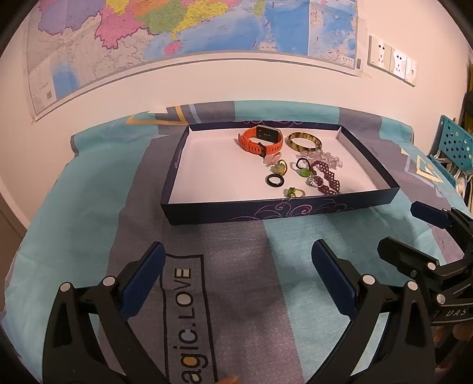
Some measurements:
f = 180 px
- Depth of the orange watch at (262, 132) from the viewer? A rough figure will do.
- 30cm.
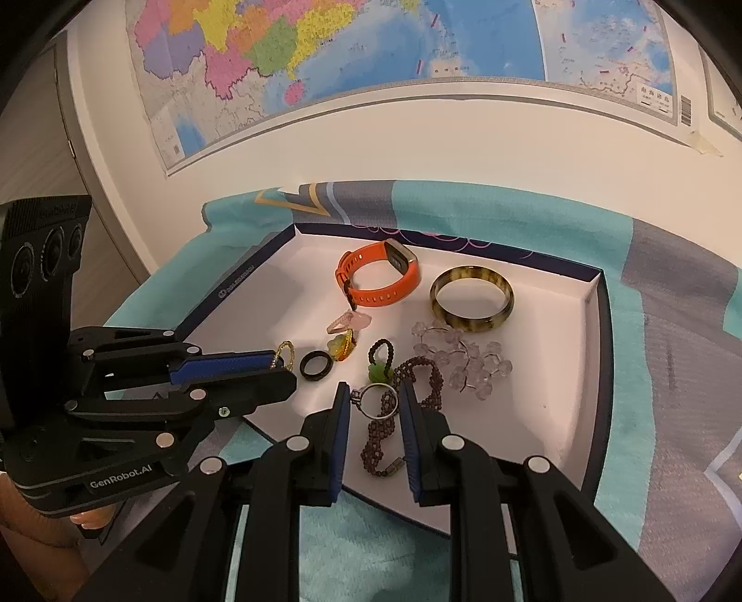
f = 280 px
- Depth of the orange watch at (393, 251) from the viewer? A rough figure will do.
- 23cm.
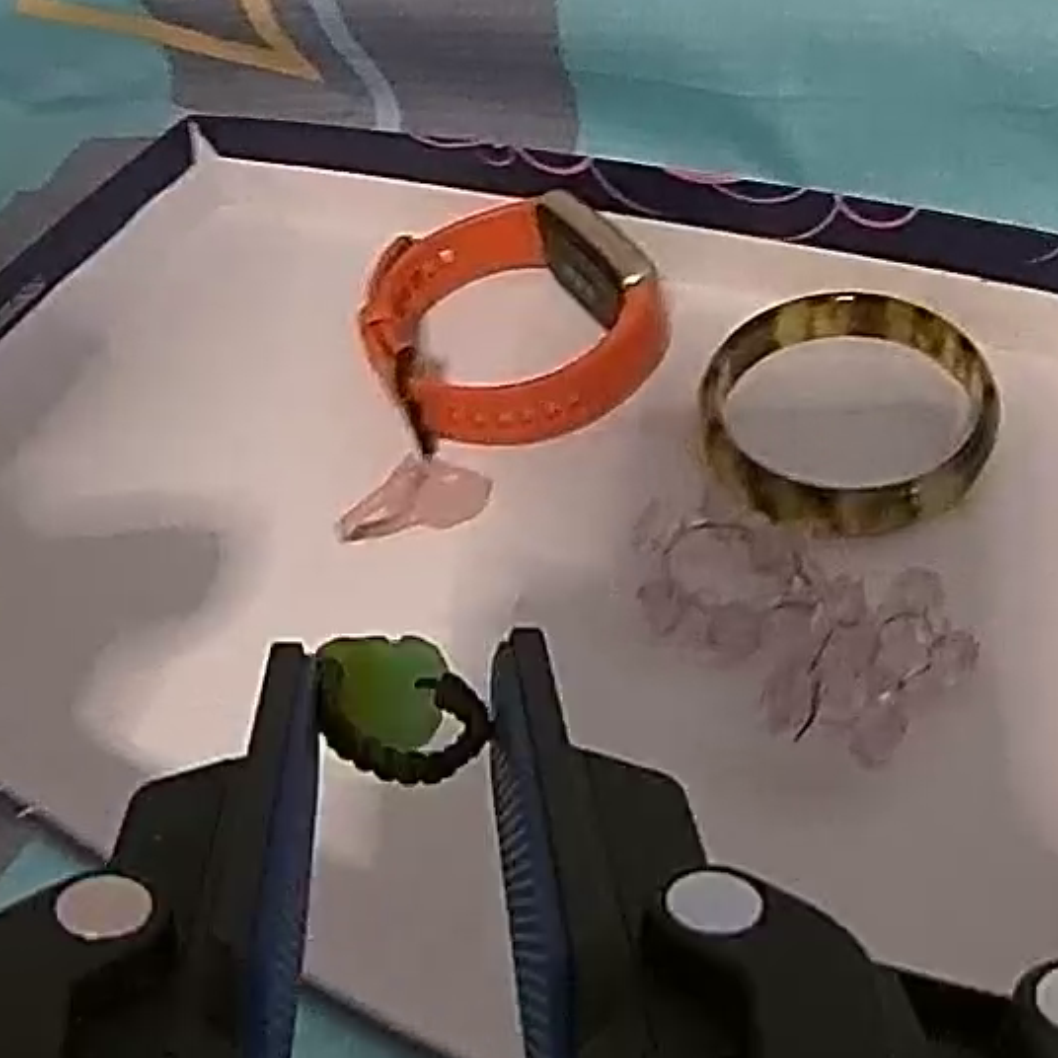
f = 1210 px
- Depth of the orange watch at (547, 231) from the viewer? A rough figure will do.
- 28cm.
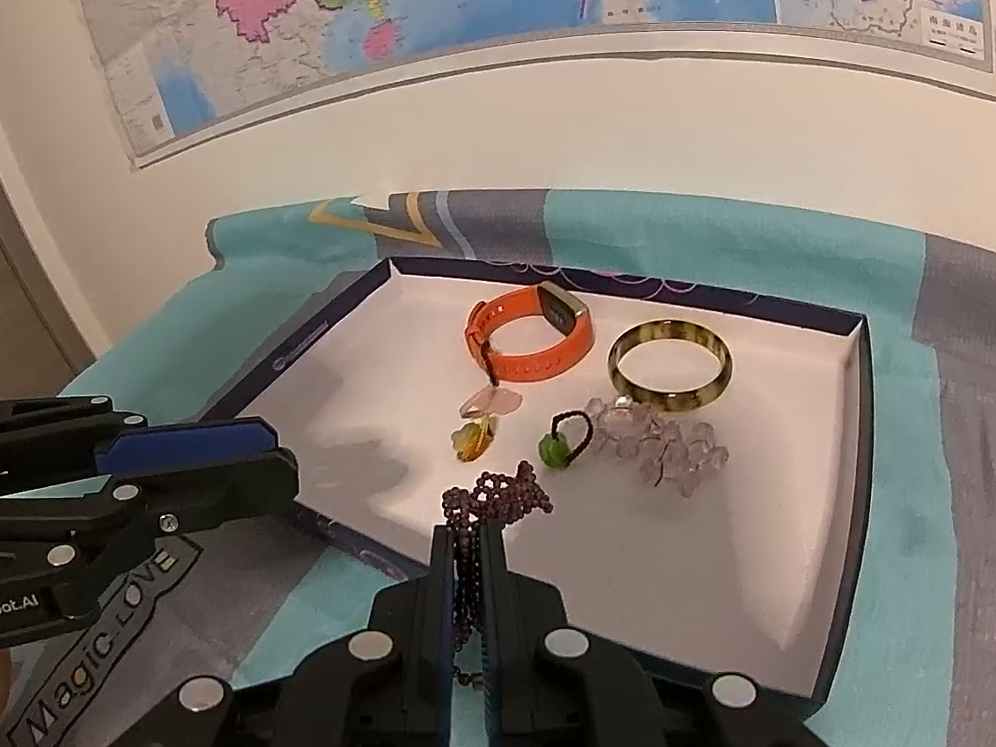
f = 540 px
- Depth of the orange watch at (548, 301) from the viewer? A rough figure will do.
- 29cm.
